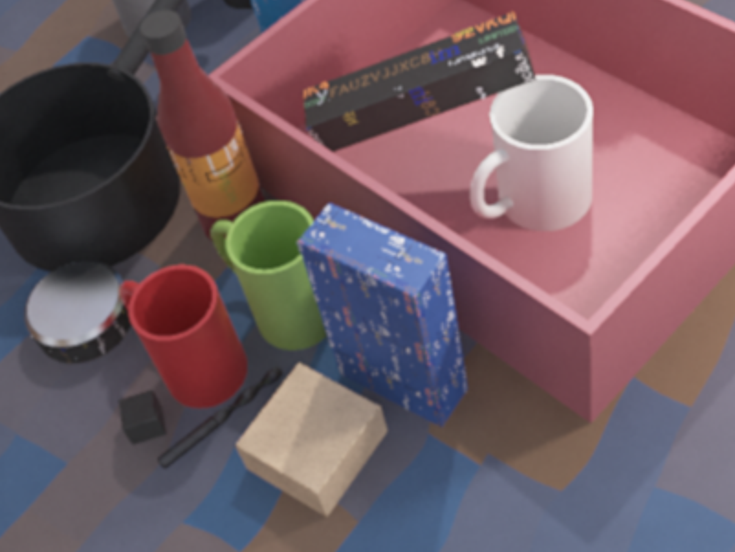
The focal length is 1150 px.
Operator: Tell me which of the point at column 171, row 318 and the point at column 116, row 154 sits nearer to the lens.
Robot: the point at column 171, row 318
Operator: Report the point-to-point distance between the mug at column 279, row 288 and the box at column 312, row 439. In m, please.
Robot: ~0.113 m
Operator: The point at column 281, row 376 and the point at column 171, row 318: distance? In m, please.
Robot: ~0.098 m
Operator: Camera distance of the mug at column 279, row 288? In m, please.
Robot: ~0.862 m
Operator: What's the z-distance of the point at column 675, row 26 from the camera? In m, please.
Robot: ~0.942 m
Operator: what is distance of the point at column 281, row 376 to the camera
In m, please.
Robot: ~0.918 m
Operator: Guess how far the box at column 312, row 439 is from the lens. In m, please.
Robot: ~0.837 m
